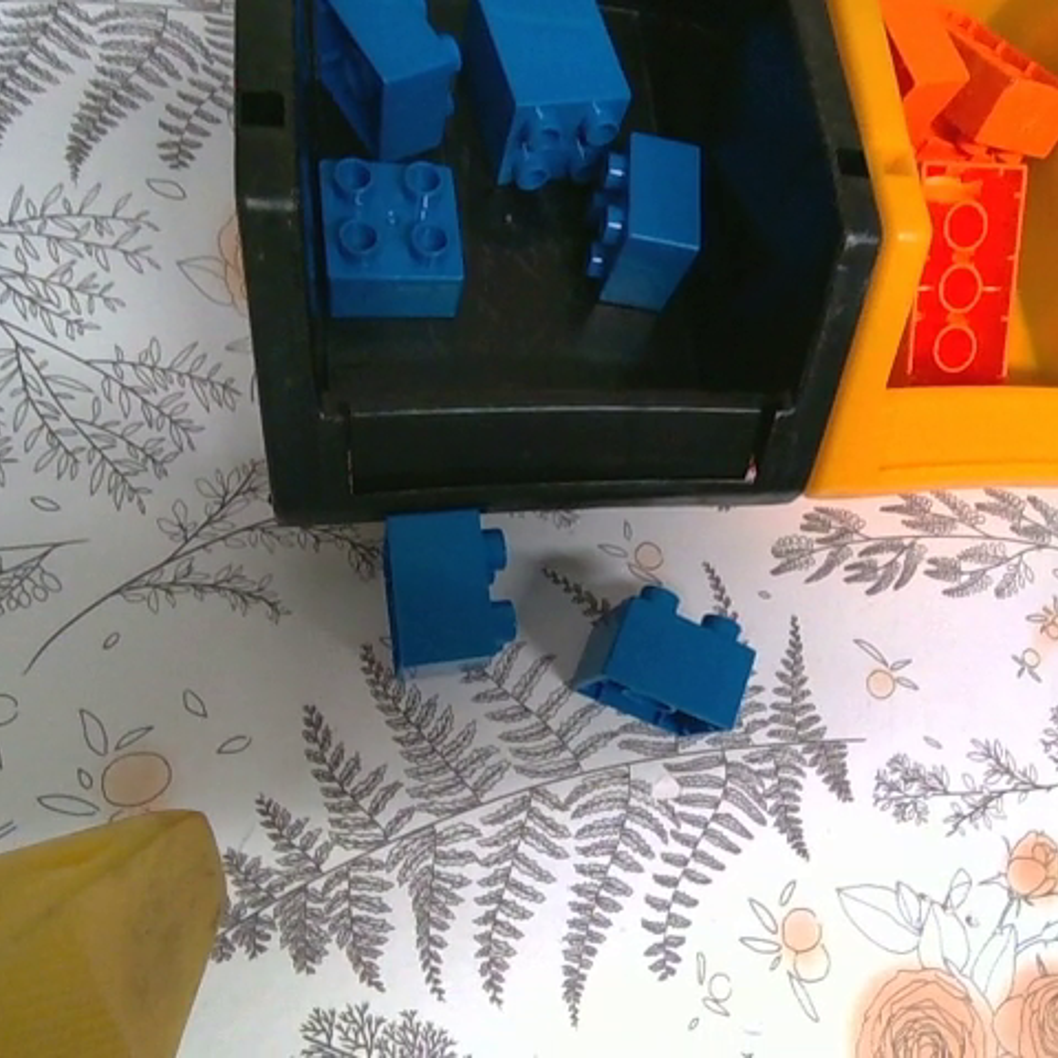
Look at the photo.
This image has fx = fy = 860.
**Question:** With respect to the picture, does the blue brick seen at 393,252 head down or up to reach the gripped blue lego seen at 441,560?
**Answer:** down

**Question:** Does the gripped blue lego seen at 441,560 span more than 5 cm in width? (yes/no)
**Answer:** no

